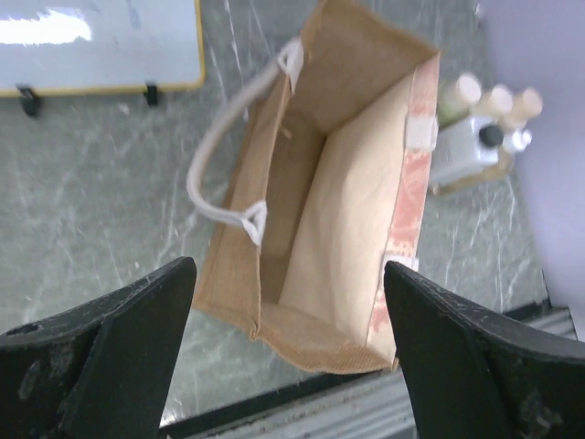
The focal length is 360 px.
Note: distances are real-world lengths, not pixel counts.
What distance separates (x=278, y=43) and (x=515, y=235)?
617 mm

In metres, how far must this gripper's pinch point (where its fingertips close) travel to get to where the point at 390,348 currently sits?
0.222

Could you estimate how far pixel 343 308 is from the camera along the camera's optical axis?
1.262 feet

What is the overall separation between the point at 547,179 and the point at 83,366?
3.030 ft

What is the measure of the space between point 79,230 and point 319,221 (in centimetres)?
31.3

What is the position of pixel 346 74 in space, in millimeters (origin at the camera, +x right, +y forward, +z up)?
(70, 449, 185)

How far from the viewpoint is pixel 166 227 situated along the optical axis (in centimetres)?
49.8

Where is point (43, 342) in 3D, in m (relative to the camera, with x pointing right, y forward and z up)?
(-0.046, 0.065, -0.022)

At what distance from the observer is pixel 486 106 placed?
57.2 centimetres

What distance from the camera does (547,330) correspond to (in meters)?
0.737

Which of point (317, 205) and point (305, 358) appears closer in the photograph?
point (305, 358)

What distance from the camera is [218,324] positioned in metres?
0.503

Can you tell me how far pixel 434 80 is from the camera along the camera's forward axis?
0.388m

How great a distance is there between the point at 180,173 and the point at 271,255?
179 mm

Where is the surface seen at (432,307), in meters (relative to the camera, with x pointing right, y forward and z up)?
(0.040, 0.102, -0.024)

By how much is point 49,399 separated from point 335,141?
524 mm

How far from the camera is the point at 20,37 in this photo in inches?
16.21

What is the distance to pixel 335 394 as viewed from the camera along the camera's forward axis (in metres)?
0.548

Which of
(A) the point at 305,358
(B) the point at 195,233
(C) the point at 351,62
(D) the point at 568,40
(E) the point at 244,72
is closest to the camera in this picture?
(A) the point at 305,358

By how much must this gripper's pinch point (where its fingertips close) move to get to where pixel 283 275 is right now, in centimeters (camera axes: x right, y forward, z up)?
(-1.3, 39.7, -6.3)

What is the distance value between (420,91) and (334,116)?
16.8cm

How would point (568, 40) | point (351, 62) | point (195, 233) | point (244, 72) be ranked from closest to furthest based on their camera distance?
1. point (351, 62)
2. point (195, 233)
3. point (244, 72)
4. point (568, 40)

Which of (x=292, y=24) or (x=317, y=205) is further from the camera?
(x=292, y=24)

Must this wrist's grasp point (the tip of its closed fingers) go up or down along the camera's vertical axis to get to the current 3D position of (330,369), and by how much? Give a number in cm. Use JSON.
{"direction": "down", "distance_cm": 10.7}

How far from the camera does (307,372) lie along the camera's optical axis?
53.8cm

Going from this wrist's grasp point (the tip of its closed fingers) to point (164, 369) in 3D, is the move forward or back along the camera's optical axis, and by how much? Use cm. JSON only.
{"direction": "back", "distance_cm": 3.0}
